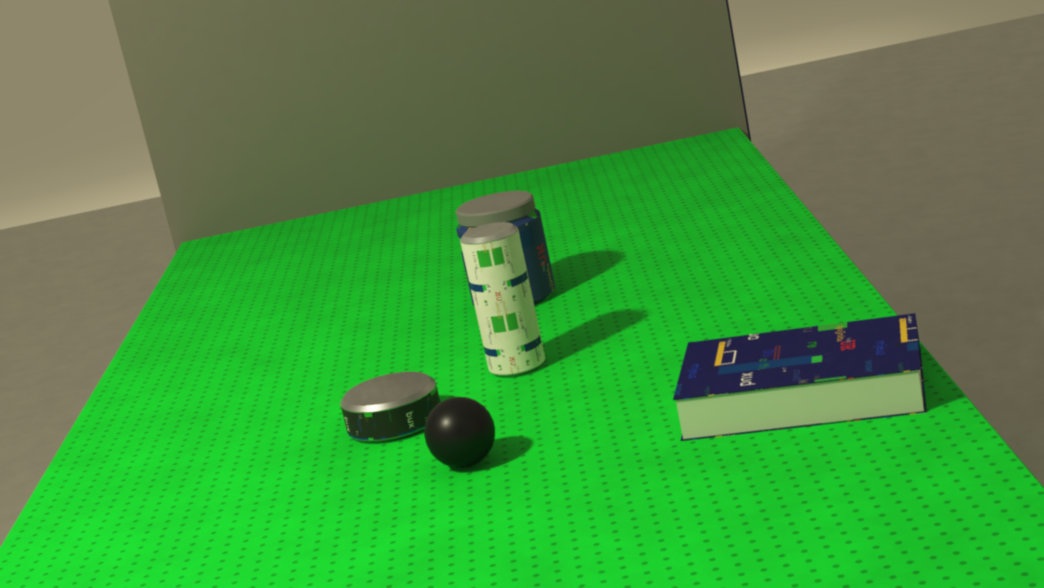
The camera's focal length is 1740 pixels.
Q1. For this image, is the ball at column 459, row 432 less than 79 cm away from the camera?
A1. no

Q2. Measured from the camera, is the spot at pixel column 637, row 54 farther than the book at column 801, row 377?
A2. yes

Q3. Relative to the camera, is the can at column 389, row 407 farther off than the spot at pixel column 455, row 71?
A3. no

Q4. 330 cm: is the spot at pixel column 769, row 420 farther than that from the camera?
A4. no

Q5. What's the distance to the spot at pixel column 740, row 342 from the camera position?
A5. About 143 cm.

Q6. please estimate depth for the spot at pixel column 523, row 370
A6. It's 157 cm away.

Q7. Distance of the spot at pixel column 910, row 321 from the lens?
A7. The camera is 140 cm from the spot at pixel column 910, row 321.

